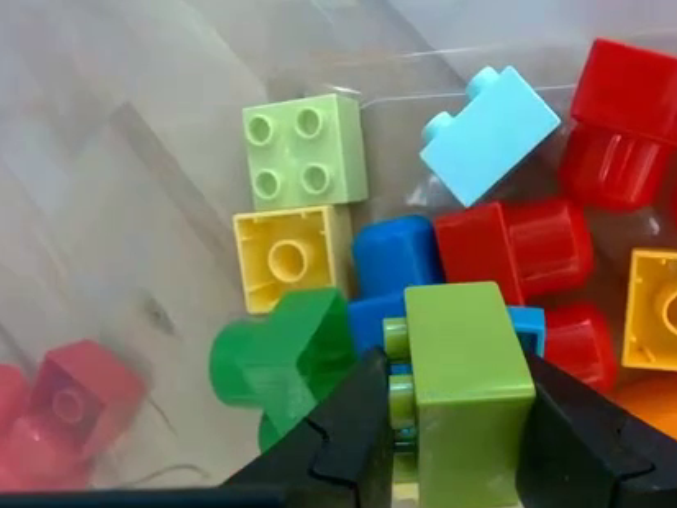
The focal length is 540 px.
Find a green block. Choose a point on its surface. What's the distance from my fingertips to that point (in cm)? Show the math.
Where the fingertips would meet: at (461, 383), depth ~ 10.9 cm
Green block: at (466, 390), depth ~ 8.5 cm
Ahead = object depth - fingertip depth = 8.5 - 10.9 = -2.4 cm
Right of the fingertips ~ -0.2 cm
Down from the fingertips ~ -0.3 cm
Straight-line distance = sqrt(ahead**2 + right**2 + down**2) = sqrt((-2.4)**2 + (-0.2)**2 + (-0.3)**2) = 2.4 cm
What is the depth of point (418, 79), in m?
0.169
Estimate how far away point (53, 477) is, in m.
0.209
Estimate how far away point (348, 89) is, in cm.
17.5
